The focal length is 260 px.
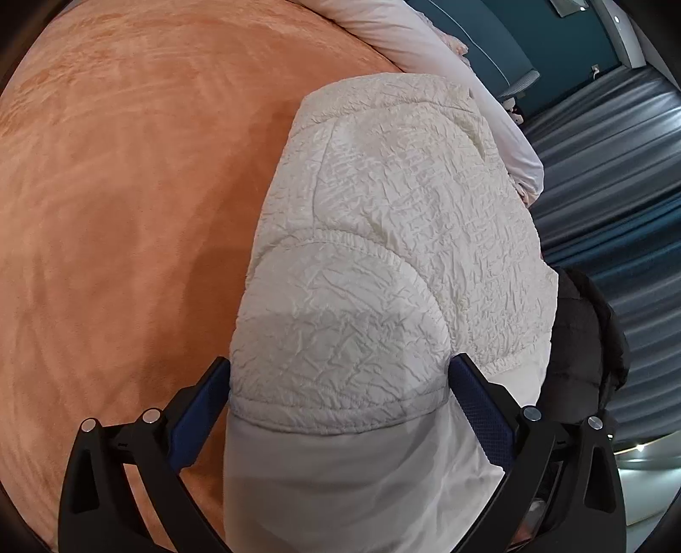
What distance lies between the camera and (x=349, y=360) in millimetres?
93

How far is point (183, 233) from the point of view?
144mm

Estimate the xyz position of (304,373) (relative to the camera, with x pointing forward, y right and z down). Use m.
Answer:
(0.091, -0.013, 0.032)

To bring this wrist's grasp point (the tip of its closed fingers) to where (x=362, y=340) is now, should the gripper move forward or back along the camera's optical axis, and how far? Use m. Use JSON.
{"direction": "back", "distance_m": 0.035}

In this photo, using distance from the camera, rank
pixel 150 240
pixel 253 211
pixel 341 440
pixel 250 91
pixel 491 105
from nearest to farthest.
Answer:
pixel 341 440
pixel 150 240
pixel 253 211
pixel 250 91
pixel 491 105

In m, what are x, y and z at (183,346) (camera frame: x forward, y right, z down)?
(0.127, -0.089, 0.034)

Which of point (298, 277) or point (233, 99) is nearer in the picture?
point (298, 277)

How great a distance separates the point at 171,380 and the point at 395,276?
0.129 metres

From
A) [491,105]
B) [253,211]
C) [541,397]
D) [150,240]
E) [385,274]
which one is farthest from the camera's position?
[491,105]

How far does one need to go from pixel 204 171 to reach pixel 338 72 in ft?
1.104

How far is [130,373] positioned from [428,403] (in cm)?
14.9

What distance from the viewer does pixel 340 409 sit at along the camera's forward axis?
8.6 cm

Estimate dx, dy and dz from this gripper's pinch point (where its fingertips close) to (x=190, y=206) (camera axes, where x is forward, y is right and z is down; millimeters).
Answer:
(20, -101, -88)

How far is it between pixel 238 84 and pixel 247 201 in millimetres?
162

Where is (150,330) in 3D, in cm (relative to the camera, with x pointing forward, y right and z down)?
(11.7, -10.7, 2.5)

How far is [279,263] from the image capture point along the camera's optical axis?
0.110m

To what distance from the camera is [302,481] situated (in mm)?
80

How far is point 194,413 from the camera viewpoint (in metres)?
0.072

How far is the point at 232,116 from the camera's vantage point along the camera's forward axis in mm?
190

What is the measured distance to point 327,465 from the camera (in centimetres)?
8.2

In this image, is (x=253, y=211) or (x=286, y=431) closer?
(x=286, y=431)

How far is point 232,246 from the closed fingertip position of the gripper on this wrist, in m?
0.099

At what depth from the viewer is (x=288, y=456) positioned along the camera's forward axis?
8.3cm

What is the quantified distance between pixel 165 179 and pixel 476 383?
21.4 centimetres

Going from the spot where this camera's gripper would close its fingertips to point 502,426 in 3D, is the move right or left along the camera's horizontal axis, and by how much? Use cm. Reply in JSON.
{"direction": "right", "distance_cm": 5.0}

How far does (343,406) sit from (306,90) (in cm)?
34.3
